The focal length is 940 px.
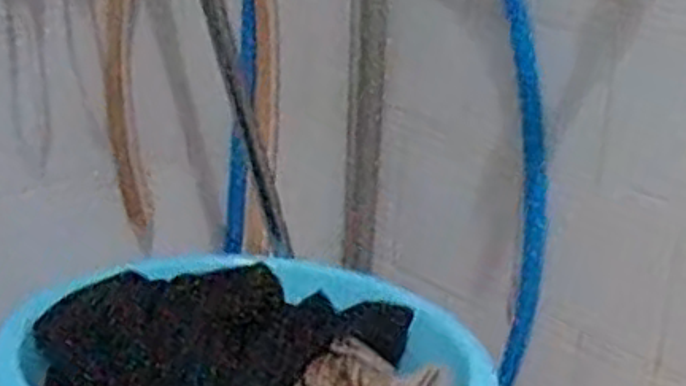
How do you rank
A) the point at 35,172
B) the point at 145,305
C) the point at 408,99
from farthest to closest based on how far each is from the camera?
the point at 408,99, the point at 35,172, the point at 145,305

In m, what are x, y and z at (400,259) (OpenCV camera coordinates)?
(0.060, 0.070, 0.995)

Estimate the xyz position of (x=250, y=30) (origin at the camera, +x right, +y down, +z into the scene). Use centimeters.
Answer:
(-8.6, -15.1, 86.0)

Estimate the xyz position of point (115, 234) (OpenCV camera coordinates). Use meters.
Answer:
(-0.209, 0.038, 0.844)

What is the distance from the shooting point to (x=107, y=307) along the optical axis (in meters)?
0.700

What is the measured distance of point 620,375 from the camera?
2.837ft

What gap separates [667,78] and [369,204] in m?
0.363

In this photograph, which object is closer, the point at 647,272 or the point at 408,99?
the point at 647,272

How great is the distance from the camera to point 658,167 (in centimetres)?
77.8

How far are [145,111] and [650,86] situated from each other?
422 mm

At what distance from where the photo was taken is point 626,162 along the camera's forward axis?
795 mm

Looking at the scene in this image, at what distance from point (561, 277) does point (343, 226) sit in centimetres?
27.9

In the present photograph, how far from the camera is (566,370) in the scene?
2.953 ft

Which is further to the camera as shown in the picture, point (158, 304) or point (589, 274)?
point (589, 274)

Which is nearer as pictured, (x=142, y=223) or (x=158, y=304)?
(x=158, y=304)

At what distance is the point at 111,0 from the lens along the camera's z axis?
0.754 metres

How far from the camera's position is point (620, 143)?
794 mm

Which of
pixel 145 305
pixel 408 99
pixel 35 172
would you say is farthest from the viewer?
pixel 408 99

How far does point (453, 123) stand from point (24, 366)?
463mm

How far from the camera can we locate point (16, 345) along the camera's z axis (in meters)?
0.648

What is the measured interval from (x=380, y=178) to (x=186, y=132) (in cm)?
23.2

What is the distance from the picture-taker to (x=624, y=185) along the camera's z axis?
2.634ft

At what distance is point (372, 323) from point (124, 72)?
11.73 inches
